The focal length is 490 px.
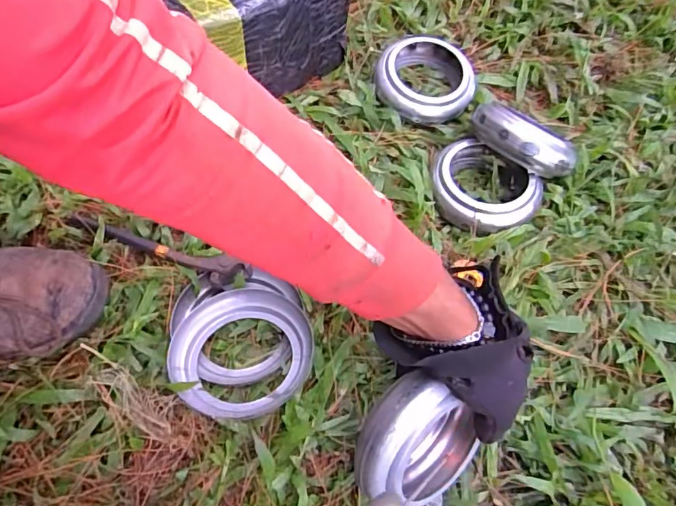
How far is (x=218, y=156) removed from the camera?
226mm

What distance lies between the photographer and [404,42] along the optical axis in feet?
2.153

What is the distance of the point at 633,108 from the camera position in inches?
25.95

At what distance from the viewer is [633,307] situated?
0.520 metres

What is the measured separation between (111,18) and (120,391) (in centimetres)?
35.8

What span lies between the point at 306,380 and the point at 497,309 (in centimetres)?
20.0

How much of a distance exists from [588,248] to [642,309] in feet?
0.271

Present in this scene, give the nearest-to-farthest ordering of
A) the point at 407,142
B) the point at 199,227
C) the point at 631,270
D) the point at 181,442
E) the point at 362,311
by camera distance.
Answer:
the point at 199,227 → the point at 362,311 → the point at 181,442 → the point at 631,270 → the point at 407,142

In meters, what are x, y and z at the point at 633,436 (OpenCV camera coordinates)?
(0.285, 0.177, 0.471)

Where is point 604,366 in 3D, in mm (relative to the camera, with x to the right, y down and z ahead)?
(271, 116, 496)

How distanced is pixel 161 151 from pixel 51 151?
4.4 centimetres

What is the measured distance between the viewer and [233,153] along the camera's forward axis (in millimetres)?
226

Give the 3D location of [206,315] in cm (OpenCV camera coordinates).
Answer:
(-13.2, 6.3, 49.2)

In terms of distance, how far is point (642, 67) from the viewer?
2.312 feet

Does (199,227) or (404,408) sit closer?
(199,227)

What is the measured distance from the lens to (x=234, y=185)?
23.5 centimetres

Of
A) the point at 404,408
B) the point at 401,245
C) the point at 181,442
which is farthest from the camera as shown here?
the point at 181,442

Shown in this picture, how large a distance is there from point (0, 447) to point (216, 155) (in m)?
0.372

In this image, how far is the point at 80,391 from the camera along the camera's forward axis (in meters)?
0.449

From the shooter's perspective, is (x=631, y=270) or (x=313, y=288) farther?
(x=631, y=270)

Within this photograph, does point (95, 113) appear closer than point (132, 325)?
Yes

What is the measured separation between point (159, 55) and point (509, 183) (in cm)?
49.0

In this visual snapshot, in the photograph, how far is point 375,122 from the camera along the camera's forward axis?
63.8 centimetres
